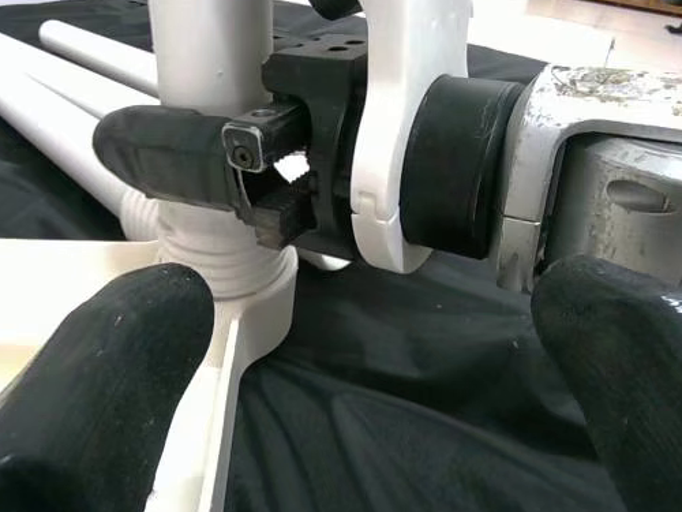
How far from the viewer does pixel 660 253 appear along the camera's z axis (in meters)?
0.106

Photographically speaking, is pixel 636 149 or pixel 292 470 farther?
pixel 292 470

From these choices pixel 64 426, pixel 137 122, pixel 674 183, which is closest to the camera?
pixel 64 426

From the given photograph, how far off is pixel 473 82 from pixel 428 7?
0.80 inches

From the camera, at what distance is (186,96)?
14.9cm

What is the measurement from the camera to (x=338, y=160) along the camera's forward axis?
132mm

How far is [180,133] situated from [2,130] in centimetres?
23.6

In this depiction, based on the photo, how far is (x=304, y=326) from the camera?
217 millimetres

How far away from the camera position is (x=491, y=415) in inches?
7.44

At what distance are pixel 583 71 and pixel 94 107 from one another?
27.2 cm

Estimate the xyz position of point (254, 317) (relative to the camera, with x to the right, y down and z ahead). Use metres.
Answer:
(-0.030, 0.021, 0.191)

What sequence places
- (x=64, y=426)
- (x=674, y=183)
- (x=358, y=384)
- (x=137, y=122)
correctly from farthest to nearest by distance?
(x=358, y=384) > (x=137, y=122) > (x=674, y=183) > (x=64, y=426)

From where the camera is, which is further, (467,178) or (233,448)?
(233,448)

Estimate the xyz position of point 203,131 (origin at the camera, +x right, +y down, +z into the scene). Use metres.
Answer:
(-0.035, -0.031, 0.140)

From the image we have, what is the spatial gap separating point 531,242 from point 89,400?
95 millimetres

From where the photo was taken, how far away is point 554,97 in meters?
0.116

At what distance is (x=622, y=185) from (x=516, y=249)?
1.05 inches

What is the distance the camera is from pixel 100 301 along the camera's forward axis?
0.075 m

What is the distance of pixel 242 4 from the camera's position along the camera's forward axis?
5.49 inches

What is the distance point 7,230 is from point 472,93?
0.709 feet

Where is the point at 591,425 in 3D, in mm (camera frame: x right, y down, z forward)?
(37, 25, 82)

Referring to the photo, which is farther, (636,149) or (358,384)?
(358,384)

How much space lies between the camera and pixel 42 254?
19.1 cm
